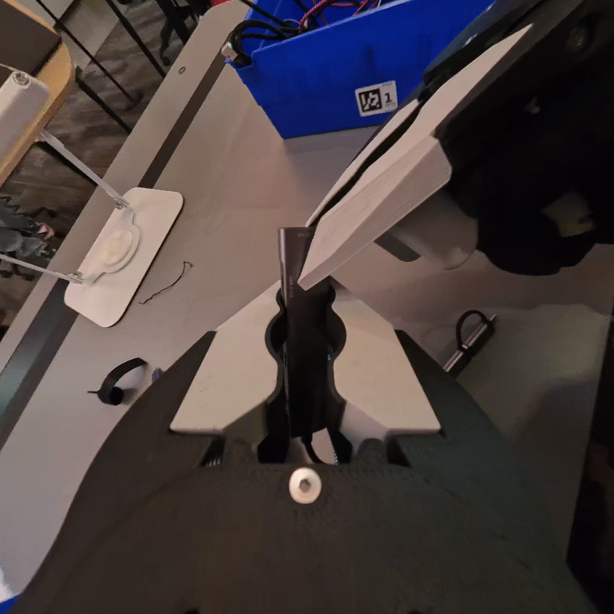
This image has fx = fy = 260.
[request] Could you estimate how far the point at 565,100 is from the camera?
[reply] 7.9 centimeters
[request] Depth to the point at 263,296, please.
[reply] 11.5 centimeters
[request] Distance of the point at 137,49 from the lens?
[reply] 287.5 centimeters
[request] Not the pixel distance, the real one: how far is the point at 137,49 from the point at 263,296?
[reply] 439.7 centimeters
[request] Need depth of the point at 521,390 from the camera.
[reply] 17.5 centimeters
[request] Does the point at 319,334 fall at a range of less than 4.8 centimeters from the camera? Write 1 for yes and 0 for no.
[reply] 0
